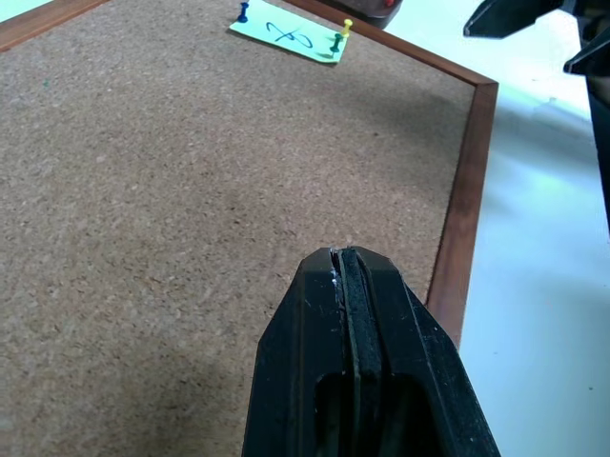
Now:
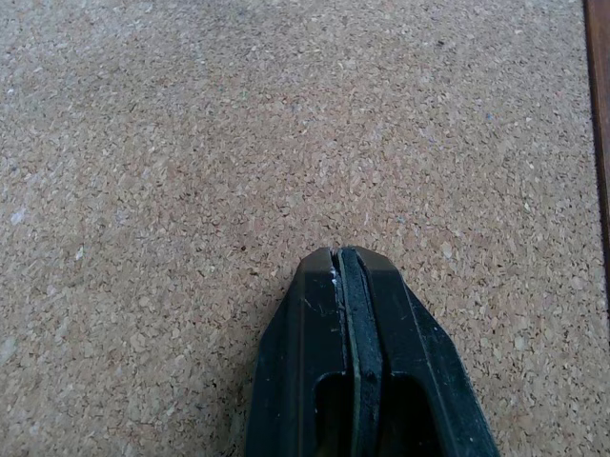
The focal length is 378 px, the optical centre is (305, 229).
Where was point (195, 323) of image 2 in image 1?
[196, 239]
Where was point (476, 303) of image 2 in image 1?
hidden
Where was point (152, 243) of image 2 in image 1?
[180, 193]
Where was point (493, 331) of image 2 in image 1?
hidden
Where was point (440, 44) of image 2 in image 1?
[377, 136]
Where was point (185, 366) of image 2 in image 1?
[185, 259]
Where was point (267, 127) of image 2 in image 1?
[262, 151]
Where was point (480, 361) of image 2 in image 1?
hidden
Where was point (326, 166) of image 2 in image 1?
[292, 180]
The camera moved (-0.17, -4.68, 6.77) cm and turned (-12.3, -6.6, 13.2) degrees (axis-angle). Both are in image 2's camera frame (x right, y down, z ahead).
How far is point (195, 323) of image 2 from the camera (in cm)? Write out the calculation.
Same point in image 1: (196, 239)
Lens distortion: small
Without the rotation = (196, 239) rotated by (12.3, 6.6, -13.2) degrees = (236, 178)
Disparity in y = 178 - 323 = -145 px
Pixels from centre = 178 - 229 = -51 px
Depth = (focal length * move down - pixels from centre * move ahead) / disparity = (378 * (-4.68) - (-51) * 6.77) / (-145) = (-1769.04 - (-345.27)) / (-145) = -1423.77 / (-145) = 9.8 cm
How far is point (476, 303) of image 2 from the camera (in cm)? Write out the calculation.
Same point in image 1: hidden, so can't triangulate
Depth ~ 10.1 cm
